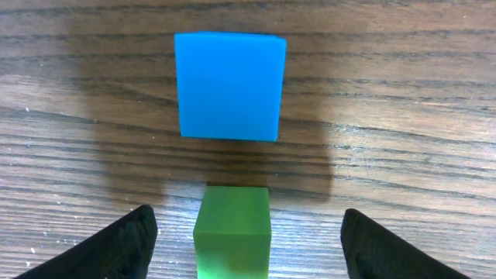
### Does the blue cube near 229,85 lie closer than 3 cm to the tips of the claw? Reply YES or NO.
NO

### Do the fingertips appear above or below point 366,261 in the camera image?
above

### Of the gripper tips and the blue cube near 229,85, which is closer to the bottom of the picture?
the gripper tips

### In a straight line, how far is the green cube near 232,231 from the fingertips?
approx. 1.7 cm

